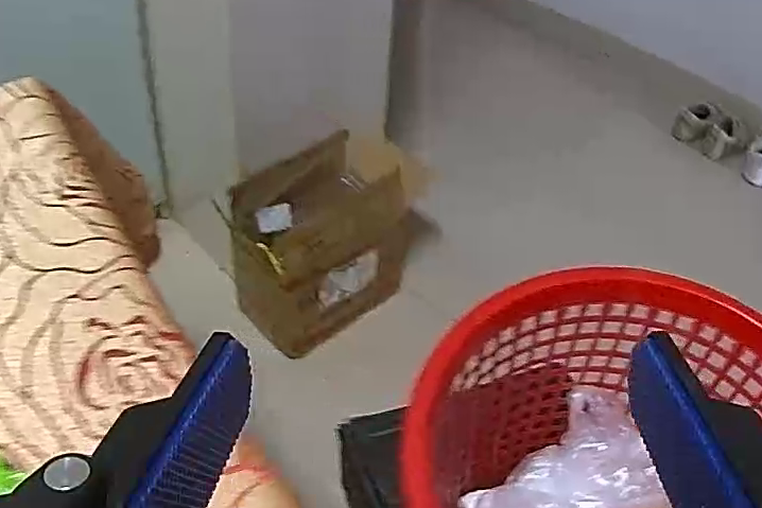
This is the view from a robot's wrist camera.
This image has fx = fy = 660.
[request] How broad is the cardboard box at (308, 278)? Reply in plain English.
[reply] In reality, the cardboard box at (308, 278) is 366 mm wide.
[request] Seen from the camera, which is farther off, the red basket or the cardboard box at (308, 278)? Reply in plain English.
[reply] Between the red basket and the cardboard box at (308, 278), the more distant from the lens is the cardboard box.
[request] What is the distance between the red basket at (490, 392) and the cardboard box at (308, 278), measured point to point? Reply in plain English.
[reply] The red basket at (490, 392) and the cardboard box at (308, 278) are 695 mm apart.
